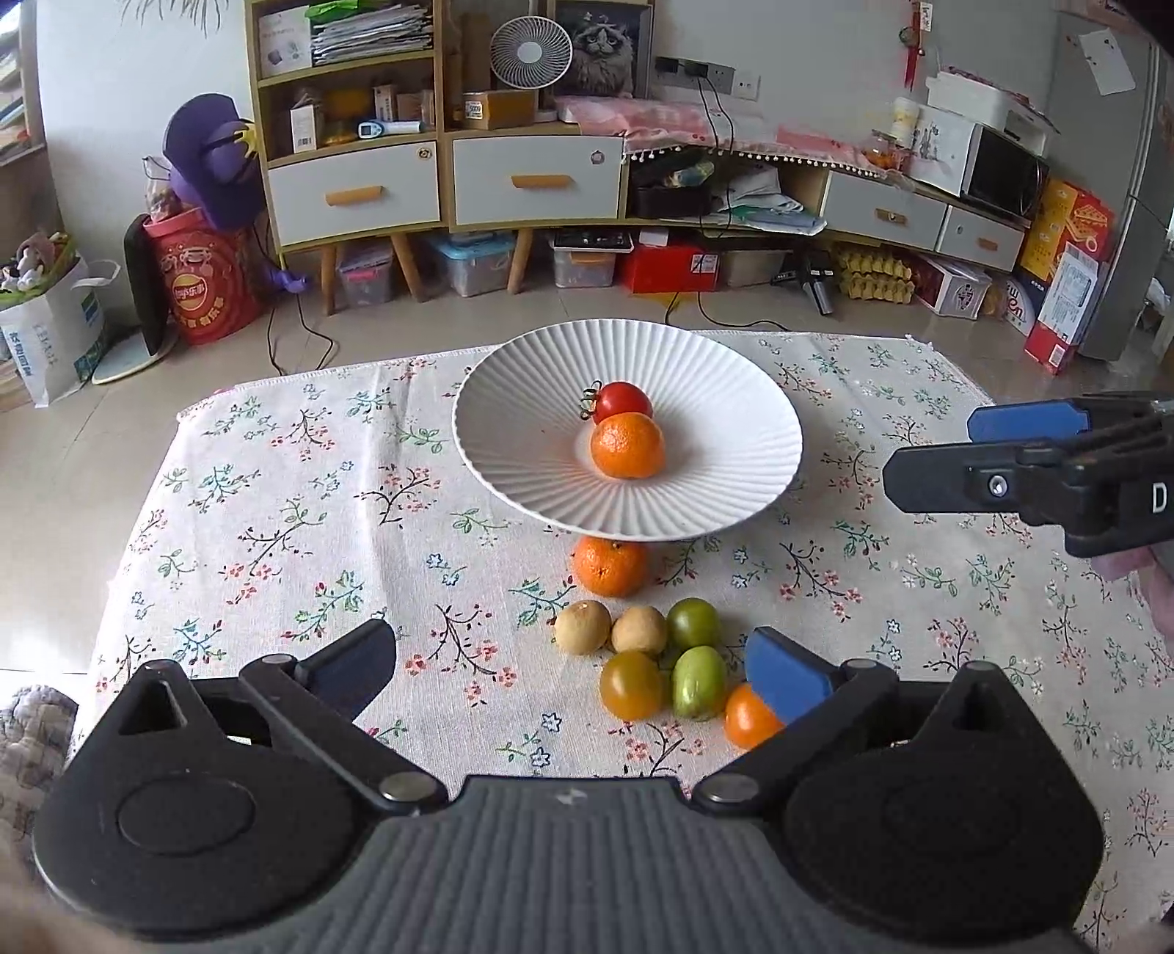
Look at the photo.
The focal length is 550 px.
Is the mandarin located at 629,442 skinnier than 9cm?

Yes.

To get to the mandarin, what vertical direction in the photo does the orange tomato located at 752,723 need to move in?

Up.

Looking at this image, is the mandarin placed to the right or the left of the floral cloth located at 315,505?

Right.

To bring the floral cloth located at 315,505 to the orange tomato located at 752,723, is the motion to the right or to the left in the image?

Right.

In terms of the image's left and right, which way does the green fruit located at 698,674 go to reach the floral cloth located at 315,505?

Left.

